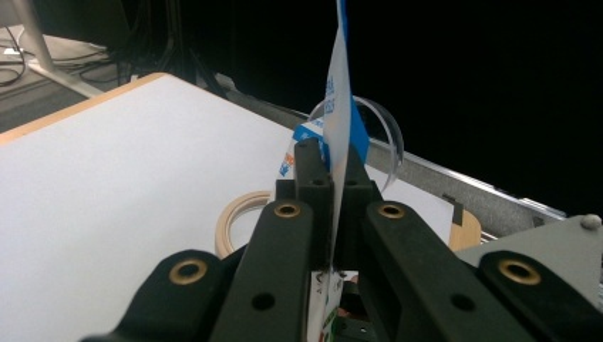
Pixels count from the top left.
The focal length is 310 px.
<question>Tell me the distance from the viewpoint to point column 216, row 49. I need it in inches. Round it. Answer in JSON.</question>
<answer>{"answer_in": 57}</answer>
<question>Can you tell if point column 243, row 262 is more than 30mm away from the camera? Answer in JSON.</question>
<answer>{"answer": true}</answer>
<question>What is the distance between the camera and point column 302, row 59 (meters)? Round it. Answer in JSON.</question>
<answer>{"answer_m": 1.30}</answer>
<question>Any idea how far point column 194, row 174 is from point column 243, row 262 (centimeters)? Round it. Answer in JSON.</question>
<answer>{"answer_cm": 34}</answer>
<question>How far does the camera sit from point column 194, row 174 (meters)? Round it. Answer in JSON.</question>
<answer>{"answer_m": 0.37}</answer>
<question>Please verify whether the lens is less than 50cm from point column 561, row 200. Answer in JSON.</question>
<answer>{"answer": false}</answer>
